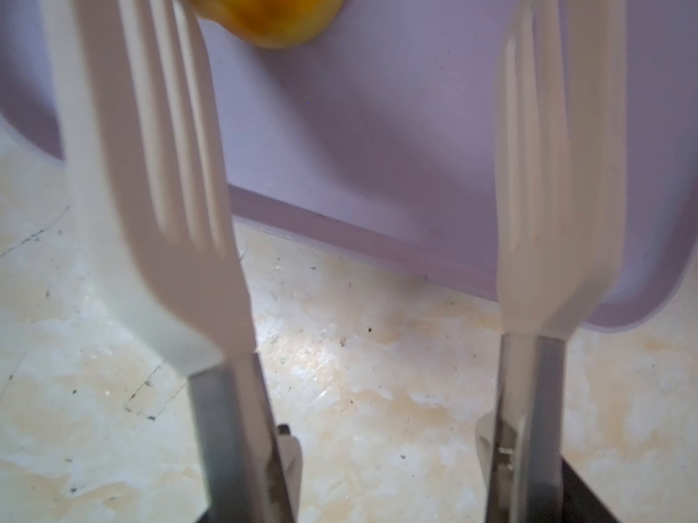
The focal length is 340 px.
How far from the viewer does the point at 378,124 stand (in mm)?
126

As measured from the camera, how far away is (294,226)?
0.426 ft

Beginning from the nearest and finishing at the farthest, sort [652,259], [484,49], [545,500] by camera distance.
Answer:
[545,500] → [484,49] → [652,259]

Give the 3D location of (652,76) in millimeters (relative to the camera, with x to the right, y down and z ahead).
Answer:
(127, -73, 123)

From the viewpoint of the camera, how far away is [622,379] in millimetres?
162

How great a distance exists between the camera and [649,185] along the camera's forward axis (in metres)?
0.13

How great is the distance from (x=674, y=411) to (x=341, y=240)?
20.8 centimetres

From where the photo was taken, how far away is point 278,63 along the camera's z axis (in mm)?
121

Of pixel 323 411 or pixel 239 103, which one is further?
pixel 323 411

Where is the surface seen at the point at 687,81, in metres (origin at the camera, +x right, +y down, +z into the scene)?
(0.145, -0.073, 0.124)

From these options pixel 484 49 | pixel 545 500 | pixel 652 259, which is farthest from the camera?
pixel 652 259

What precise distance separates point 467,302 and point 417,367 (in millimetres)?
36

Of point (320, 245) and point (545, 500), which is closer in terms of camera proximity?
point (545, 500)

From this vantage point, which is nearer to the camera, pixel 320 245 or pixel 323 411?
pixel 320 245

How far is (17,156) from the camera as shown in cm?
12.9

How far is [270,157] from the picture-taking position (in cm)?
12.8

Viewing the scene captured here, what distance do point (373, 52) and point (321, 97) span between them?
0.079ft

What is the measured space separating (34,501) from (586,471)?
0.839 feet

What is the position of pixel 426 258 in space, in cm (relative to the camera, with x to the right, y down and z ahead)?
(3.3, -0.1, 13.8)

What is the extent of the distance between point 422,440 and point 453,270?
8.1 centimetres

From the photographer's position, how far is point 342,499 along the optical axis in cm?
16.9

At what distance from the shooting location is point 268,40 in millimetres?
101

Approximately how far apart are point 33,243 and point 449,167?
5.92 inches
